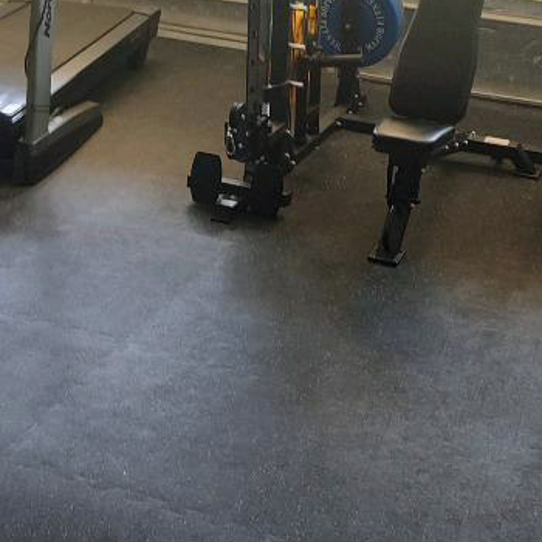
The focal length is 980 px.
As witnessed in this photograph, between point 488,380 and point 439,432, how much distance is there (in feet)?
1.05

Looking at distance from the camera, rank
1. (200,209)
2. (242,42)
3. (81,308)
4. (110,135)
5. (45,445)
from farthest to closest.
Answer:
(242,42)
(110,135)
(200,209)
(81,308)
(45,445)

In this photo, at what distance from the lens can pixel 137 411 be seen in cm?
282

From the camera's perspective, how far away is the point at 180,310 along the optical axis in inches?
130

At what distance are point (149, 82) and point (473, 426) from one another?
328 centimetres

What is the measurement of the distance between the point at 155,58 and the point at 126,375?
3.29 meters

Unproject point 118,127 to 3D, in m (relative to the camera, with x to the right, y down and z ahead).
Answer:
(-0.75, -0.71, 4.82)

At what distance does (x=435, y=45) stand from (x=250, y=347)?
4.45ft

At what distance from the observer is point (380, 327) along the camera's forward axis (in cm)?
325

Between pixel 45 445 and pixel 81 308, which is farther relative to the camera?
pixel 81 308

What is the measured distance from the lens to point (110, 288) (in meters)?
3.42

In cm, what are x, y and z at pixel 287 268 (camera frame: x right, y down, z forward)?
(6, -1, 359)

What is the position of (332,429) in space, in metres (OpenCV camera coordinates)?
(0.17, 0.44, 2.77)

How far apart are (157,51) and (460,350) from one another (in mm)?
3485

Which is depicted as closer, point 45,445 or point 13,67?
point 45,445

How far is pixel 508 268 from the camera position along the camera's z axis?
3.63 meters

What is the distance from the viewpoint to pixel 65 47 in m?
5.06

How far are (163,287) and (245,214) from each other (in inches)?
25.3

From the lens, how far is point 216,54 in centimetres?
591

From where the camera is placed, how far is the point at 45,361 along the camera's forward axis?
301 cm

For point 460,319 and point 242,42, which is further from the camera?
point 242,42

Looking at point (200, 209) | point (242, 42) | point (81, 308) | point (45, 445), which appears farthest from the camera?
point (242, 42)

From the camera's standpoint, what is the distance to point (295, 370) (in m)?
3.01
